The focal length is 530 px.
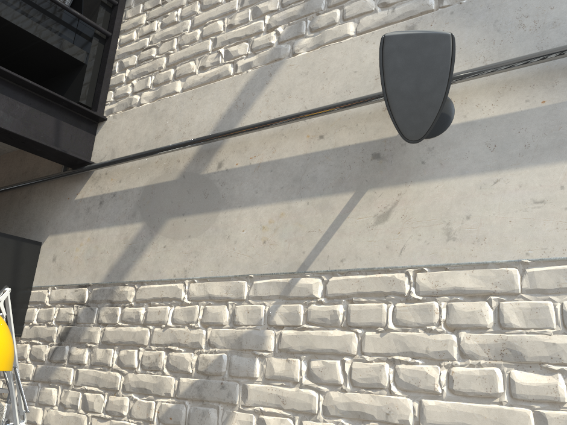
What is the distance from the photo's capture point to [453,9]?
61.3 inches

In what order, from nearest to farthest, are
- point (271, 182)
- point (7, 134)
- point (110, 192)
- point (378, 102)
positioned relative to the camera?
point (378, 102) → point (271, 182) → point (7, 134) → point (110, 192)

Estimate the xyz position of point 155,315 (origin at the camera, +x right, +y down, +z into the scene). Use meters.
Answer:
(-0.46, 0.36, 1.92)

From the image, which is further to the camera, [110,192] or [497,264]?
[110,192]

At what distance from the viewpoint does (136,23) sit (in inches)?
100

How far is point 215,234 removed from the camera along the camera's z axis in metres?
1.87

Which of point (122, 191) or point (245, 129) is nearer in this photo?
point (245, 129)

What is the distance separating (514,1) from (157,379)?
162cm

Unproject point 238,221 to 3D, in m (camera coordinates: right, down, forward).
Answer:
(-0.15, 0.03, 1.82)

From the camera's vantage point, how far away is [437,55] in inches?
48.8

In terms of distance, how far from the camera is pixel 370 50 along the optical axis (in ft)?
5.55

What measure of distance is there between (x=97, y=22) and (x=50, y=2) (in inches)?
9.6

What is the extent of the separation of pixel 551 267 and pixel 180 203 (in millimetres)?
1275

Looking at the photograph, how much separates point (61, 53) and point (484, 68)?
1895 mm

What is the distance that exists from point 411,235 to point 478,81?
465 millimetres

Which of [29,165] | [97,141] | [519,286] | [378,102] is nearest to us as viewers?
[519,286]

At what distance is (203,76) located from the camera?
214cm

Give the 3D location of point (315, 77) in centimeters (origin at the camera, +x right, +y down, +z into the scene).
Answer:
(11, -46, 180)

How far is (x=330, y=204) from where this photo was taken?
1626 mm

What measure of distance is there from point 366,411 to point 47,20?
7.40ft

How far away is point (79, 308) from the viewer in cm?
218

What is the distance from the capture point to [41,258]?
2.44 m

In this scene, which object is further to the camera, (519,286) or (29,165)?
(29,165)
